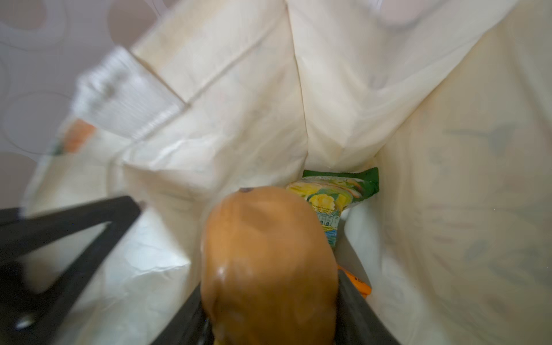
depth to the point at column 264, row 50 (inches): 4.2
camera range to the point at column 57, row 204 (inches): 4.1
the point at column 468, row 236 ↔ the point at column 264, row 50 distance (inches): 6.1
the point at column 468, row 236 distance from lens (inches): 4.4
